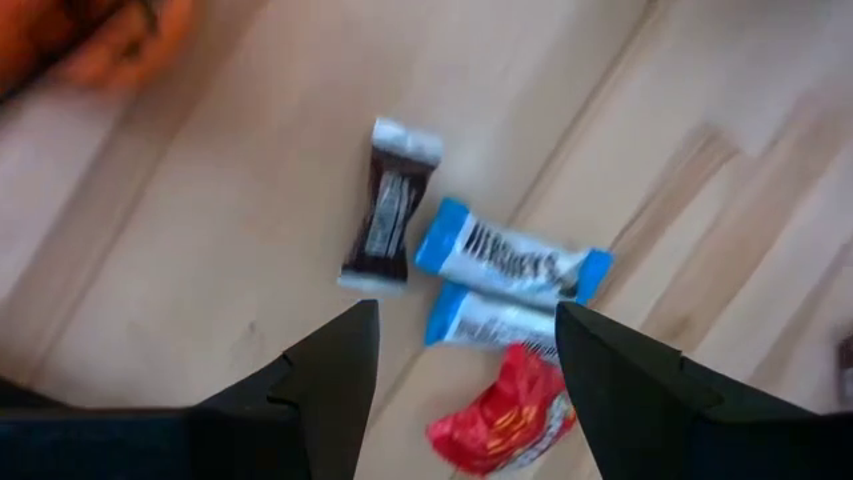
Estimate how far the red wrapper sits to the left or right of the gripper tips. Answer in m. 0.021 m right
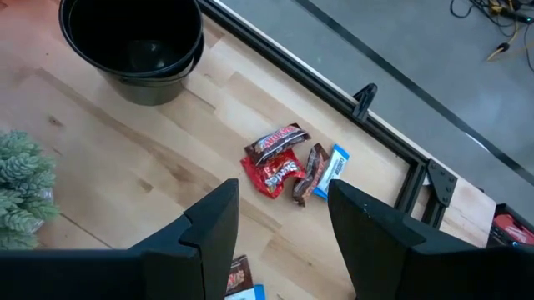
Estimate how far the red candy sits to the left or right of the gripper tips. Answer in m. 0.007 m left
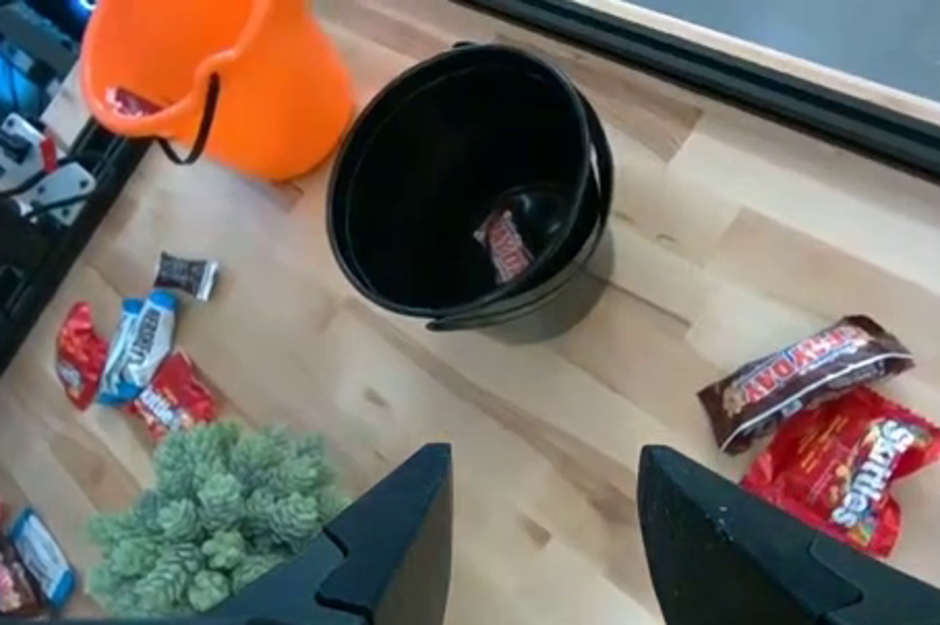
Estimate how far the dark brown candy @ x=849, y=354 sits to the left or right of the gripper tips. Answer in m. 0.160 m right
